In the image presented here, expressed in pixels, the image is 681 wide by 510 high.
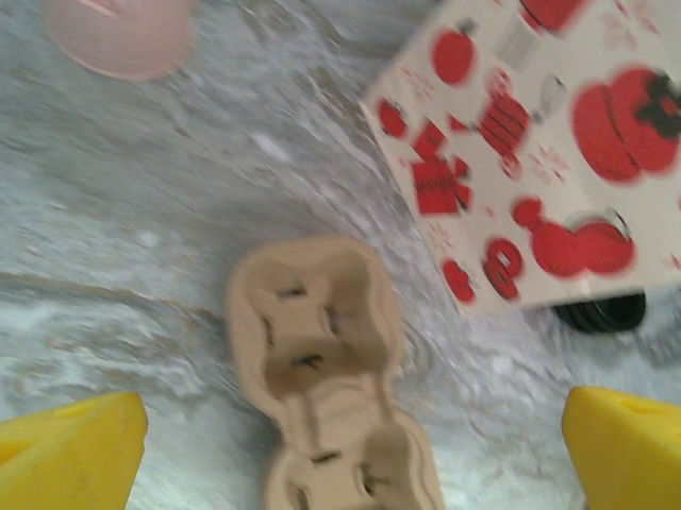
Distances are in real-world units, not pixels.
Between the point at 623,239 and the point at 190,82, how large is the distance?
0.304m

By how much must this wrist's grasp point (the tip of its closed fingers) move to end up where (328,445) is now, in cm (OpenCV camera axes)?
(-1.1, 7.2, 14.2)

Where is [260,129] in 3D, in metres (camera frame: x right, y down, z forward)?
(-0.066, -0.098, 0.323)

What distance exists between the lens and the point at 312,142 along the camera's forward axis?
13.40 inches

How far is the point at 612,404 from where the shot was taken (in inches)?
3.09

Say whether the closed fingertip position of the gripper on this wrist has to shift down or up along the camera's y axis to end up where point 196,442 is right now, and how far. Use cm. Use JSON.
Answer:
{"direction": "down", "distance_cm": 8.0}

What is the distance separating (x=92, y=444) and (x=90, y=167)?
0.240 m

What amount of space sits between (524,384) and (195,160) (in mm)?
337

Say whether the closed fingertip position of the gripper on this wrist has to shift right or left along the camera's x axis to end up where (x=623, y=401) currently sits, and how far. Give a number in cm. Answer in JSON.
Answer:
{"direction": "right", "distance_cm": 5.2}

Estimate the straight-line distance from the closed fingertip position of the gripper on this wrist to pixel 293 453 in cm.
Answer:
15.5

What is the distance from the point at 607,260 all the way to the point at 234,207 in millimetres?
242

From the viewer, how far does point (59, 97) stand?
0.873ft

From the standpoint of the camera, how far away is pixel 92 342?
0.244 meters

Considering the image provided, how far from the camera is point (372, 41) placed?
1.292 ft

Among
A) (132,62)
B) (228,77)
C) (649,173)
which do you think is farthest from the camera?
(228,77)

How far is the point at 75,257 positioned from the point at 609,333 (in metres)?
0.443

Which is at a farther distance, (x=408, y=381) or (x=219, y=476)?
(x=408, y=381)

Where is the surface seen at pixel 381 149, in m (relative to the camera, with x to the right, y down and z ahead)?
(0.031, -0.094, 0.368)

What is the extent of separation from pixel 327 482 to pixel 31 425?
23.2 centimetres

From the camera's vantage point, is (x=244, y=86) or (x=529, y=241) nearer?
(x=529, y=241)

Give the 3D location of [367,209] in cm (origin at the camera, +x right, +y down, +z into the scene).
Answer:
(1.8, -3.8, 34.9)

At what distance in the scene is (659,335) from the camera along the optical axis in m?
0.484

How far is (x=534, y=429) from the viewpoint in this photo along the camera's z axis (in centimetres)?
37.2

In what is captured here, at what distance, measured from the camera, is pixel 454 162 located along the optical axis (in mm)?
307

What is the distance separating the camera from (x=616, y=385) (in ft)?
1.420

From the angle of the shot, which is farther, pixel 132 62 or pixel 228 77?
pixel 228 77

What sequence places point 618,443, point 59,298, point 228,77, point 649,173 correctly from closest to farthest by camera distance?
point 618,443
point 649,173
point 59,298
point 228,77
